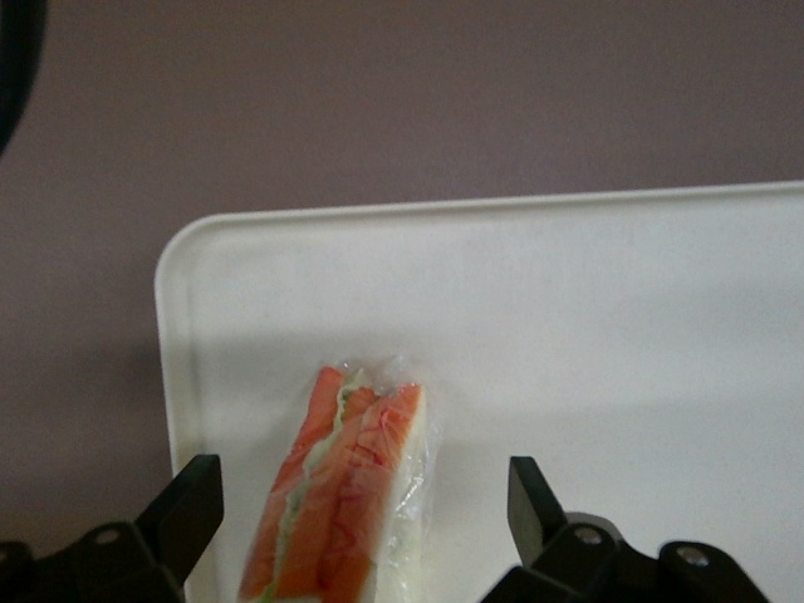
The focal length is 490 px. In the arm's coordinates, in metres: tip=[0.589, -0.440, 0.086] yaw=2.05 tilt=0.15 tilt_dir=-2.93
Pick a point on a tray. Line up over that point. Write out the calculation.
Tray: pixel (612, 336)
Where the gripper would land: (370, 444)
Error right in the image ≈ 0.122 m
Error up in the image ≈ 0.036 m
Image right, in the arm's axes = (cos(yaw), sin(yaw)) = (cos(2.05), sin(2.05)) = (-0.461, 0.887)
Image up, in the arm's axes = (-sin(yaw), cos(yaw)) = (-0.887, -0.461)
Move = error right × image right + error up × image up = 0.122 × (-0.461, 0.887) + 0.036 × (-0.887, -0.461) = (-0.088, 0.092) m
Goal = tip + move = (0.589, -0.440) + (-0.088, 0.092) = (0.501, -0.348) m
Distance to move = √((-0.088)² + 0.092²) = 0.127 m
Lined up to begin with (within 0.02 m)? 0.127 ≥ 0.02, so no
